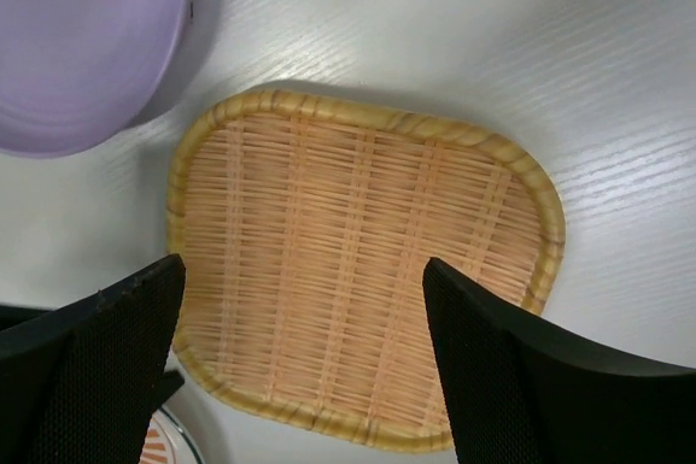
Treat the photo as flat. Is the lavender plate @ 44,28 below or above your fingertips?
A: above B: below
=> A: above
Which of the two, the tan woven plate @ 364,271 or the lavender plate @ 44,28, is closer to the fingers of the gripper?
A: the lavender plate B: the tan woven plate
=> B: the tan woven plate
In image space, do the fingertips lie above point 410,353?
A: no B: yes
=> B: yes
